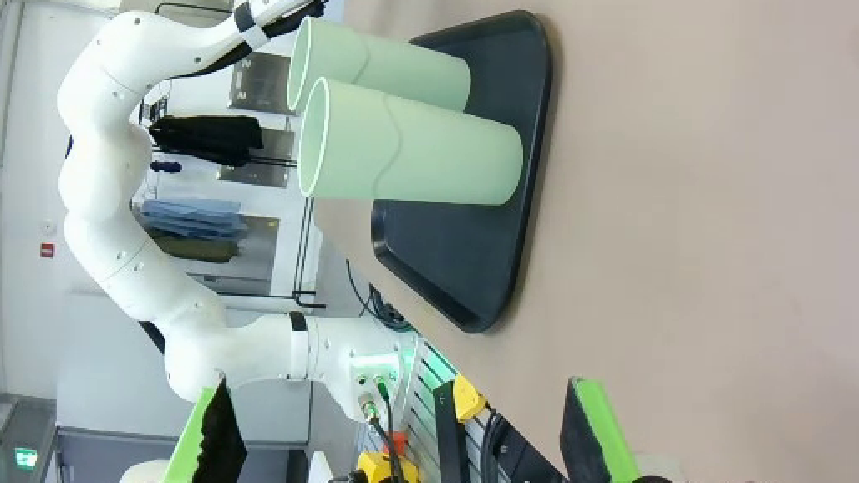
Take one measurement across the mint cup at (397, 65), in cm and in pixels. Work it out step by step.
True size ≈ 16.7 cm
Edges: (289, 65), (467, 65)
Apparent size = 467 − 289 = 178 px
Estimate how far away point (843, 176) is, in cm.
20.5
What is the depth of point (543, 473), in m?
0.590
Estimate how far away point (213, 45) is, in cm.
73.6
